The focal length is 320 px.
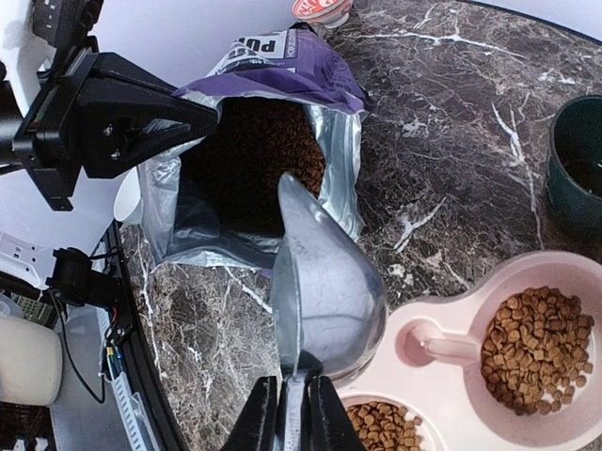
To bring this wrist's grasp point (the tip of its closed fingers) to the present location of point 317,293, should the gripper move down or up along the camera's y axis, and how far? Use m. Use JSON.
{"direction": "up", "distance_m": 0.033}

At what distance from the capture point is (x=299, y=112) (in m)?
0.351

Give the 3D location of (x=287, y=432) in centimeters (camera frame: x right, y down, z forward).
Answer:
(-0.1, 4.7, 6.3)

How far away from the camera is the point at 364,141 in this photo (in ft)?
1.175

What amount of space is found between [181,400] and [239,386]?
105mm

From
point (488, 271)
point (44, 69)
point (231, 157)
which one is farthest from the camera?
point (231, 157)

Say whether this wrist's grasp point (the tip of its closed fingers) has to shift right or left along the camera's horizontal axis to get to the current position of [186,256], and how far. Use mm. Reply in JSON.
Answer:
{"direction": "left", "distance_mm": 73}

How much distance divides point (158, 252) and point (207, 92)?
4.73 inches

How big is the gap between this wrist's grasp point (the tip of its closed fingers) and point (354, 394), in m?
0.141

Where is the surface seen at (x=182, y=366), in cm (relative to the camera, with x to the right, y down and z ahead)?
(-14.3, 18.4, 37.8)

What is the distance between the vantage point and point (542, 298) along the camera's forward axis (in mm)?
185

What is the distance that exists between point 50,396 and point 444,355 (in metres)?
0.832

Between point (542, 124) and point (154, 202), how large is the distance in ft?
1.169

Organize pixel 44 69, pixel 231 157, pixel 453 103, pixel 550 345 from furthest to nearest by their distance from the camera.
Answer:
pixel 231 157
pixel 453 103
pixel 550 345
pixel 44 69

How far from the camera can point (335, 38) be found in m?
0.472

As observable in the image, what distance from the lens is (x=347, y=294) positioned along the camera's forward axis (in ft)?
0.306

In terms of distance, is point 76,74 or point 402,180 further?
point 402,180

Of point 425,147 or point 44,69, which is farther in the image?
point 425,147

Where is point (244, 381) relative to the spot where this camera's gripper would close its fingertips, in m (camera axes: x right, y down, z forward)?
(-0.053, 0.117, 0.228)

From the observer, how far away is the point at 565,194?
16.1 centimetres

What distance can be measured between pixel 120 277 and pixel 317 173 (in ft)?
1.409

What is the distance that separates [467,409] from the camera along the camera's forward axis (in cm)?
16.3

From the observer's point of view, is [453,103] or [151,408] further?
[151,408]

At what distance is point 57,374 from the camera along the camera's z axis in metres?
0.566

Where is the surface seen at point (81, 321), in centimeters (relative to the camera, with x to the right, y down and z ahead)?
(-47.2, 21.4, 59.4)

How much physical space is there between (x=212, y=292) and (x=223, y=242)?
0.623ft

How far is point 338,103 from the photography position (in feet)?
0.566
